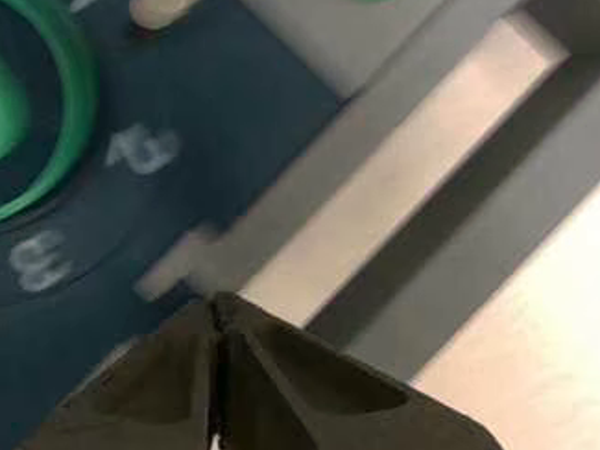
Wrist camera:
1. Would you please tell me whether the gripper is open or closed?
The gripper appears to be closed, with its two fingers meeting.
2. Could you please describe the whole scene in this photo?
A dark gripper reaches in from the bottom edge, near a long pale bar that runs diagonally beside grey surfaces. On the left is a dark blue surface with green curved shapes and white markings that look like numbers. A bright, pale surface is visible at the lower right.
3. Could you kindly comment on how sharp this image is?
The image is rather blurry, and the white markings look smeared.
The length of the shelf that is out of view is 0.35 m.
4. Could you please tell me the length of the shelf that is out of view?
0.35 m
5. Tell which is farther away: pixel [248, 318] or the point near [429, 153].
the point near [429, 153]
